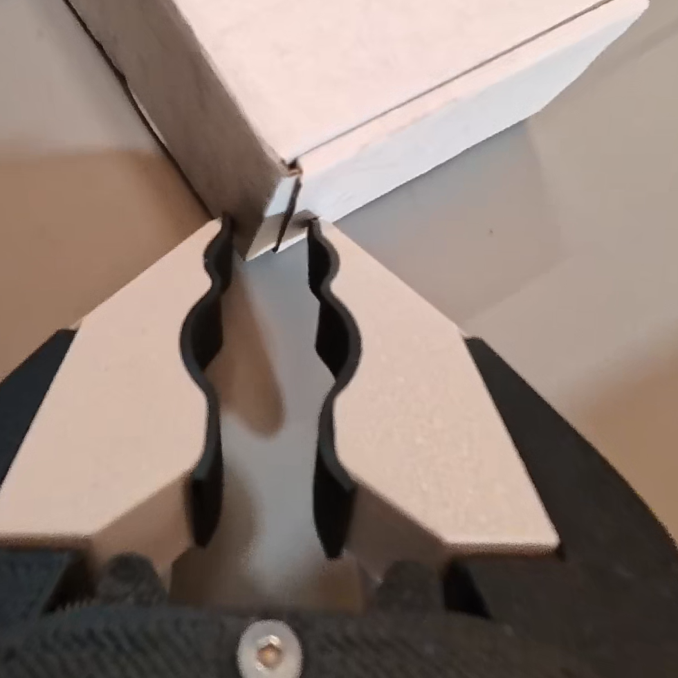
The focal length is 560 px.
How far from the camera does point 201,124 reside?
13.1 centimetres

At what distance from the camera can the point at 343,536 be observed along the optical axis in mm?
81

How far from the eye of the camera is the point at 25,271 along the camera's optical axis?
0.147 metres

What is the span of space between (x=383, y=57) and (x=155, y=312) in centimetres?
7.7

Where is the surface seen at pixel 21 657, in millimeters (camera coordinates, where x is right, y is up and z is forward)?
(-29, -28, 50)

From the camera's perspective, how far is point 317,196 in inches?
5.11

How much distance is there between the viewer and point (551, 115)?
7.67 inches

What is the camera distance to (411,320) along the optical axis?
3.91 inches

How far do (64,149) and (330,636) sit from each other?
0.154 meters

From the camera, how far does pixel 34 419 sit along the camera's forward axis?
7.5 centimetres

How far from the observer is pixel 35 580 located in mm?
59

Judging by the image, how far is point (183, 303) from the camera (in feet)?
0.320

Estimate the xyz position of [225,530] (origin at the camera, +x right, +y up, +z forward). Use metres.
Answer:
(-0.031, -0.049, 0.150)

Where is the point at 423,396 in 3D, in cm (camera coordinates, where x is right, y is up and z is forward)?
(1.2, -0.8, 8.6)
